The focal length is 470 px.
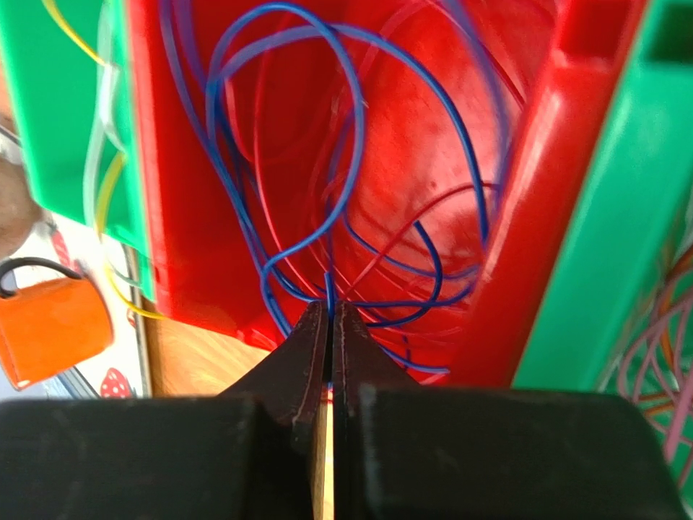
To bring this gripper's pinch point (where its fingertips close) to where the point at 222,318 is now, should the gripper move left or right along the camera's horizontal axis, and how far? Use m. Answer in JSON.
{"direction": "left", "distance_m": 0.042}

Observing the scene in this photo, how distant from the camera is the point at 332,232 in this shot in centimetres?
19.7

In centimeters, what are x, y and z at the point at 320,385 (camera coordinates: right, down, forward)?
(-0.5, 2.4, 8.8)

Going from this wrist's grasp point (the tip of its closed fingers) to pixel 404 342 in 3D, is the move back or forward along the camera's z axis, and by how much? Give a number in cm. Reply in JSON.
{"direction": "forward", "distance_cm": 4.3}

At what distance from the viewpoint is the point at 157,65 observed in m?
0.123

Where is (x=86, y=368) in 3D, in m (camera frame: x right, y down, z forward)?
(-0.304, 0.127, 0.531)

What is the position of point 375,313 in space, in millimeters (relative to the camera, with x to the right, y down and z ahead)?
(12, 23, 200)

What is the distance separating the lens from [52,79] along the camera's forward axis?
207 mm

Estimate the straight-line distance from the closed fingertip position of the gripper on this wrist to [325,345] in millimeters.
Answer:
44

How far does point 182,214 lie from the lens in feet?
0.483

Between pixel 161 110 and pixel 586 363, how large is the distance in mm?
120

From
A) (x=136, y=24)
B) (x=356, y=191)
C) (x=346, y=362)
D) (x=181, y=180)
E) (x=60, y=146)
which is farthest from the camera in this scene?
(x=60, y=146)

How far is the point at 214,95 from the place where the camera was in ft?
0.448

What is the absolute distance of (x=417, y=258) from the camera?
180mm

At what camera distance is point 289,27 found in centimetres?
14.4

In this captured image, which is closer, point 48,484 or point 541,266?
point 48,484

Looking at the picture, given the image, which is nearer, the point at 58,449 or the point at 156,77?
the point at 58,449

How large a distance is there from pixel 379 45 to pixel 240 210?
71 mm

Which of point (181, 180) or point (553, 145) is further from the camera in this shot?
point (181, 180)

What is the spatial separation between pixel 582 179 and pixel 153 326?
0.375 m

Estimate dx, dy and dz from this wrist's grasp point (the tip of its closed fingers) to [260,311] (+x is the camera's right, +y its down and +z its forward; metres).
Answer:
(-0.030, 0.005, 0.042)

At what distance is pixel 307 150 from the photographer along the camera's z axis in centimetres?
17.7

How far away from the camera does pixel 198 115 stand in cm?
13.6

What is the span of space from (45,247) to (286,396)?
554mm

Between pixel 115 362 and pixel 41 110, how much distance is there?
32.5 cm

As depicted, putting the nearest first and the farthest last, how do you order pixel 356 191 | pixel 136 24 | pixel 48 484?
pixel 48 484
pixel 136 24
pixel 356 191

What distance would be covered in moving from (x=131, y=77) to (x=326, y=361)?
0.095 m
